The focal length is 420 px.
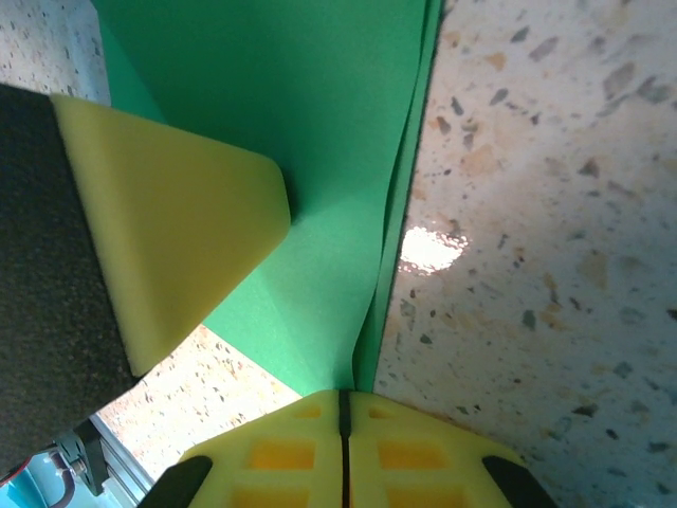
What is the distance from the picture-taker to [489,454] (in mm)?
62

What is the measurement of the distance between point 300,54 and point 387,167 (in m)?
0.03

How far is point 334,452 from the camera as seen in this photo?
63 mm

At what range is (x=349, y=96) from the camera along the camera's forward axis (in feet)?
0.22

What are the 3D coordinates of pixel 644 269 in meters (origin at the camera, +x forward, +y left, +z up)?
(0.050, -0.037, -0.001)

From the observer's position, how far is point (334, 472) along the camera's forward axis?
58mm

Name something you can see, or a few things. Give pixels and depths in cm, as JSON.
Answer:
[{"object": "paper", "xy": [318, 127], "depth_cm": 7.2}]

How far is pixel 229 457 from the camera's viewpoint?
0.06 m

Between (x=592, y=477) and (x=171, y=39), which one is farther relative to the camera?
(x=171, y=39)

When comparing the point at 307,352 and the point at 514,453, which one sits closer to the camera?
the point at 514,453

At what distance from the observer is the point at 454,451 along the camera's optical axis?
6.4 centimetres

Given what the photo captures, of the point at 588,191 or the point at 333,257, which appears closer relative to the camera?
the point at 588,191

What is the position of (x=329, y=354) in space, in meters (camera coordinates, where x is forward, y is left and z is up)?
(0.090, 0.002, -0.021)

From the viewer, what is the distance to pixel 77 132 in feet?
0.15

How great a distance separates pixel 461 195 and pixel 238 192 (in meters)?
0.04

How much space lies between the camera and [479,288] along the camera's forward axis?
6.5 cm
